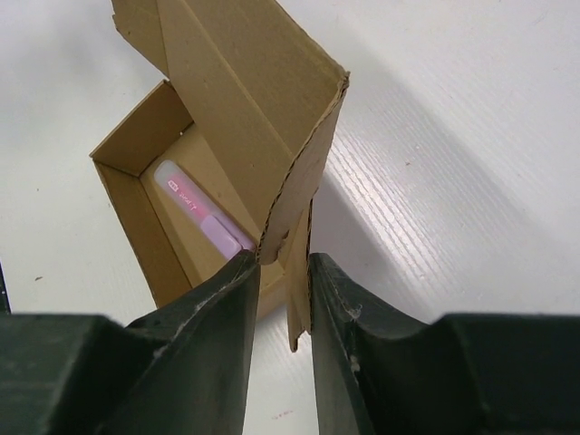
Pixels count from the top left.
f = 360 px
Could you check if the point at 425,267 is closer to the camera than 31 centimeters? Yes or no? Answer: Yes
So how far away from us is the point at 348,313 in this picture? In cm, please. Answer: Depth: 8.1 centimeters.
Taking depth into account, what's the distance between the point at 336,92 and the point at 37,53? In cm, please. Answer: Roughly 48.0 centimeters in a straight line.
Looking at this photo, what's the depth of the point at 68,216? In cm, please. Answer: 34.9 centimeters or so.
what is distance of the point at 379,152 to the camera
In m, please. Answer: About 0.261 meters.
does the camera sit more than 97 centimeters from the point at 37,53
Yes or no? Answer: No
